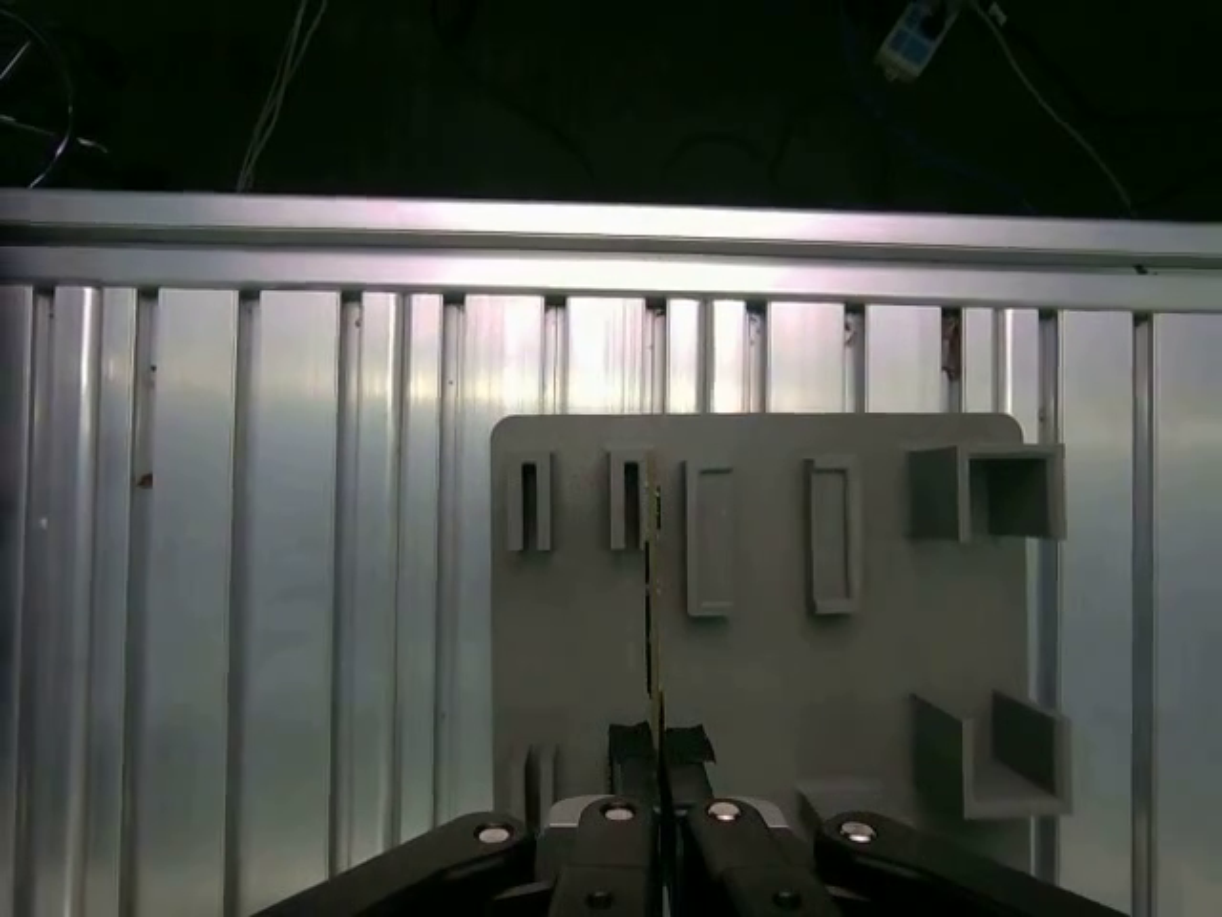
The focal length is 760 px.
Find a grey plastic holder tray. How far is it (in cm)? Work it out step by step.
Location: (842, 612)
Edges: (493, 639), (1026, 639)
Span in the image = 1026 − 493 = 533 px
True span ≈ 20.6 cm
Depth = focal length × true span / span in the image = 760 × 20.6 / 533 = 29.4 cm
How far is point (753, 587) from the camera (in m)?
0.287
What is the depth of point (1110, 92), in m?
1.167
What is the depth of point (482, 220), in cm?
29.6
